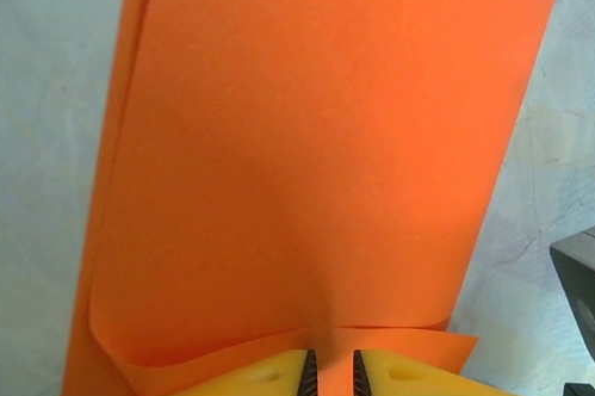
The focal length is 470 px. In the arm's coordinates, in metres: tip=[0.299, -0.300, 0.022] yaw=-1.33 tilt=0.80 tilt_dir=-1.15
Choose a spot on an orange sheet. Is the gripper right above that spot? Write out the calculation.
Orange sheet: at (321, 68)
Going straight down, the gripper lands at: (321, 365)
Gap right in the image ≈ 0.001 m
Gap up in the image ≈ 0.058 m
Image right, in the arm's axes = (cos(yaw), sin(yaw)) = (cos(-1.33), sin(-1.33)) = (0.238, -0.971)
Image up, in the arm's axes = (-sin(yaw), cos(yaw)) = (0.971, 0.238)
Move = gap right · image right + gap up · image up = 0.001 · (0.238, -0.971) + 0.058 · (0.971, 0.238) = (0.057, 0.013) m
Goal = tip + move = (0.299, -0.300) + (0.057, 0.013) = (0.356, -0.287) m
Distance to move = √(0.057² + 0.013²) = 0.058 m
Lined up (within 0.02 m)? 0.058 ≥ 0.02, so no
